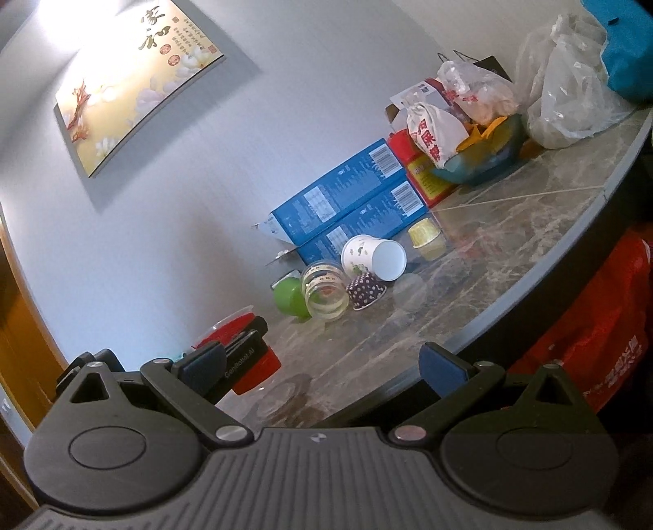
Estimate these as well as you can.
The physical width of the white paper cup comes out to five centimetres.
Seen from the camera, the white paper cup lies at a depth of thirty-eight centimetres.
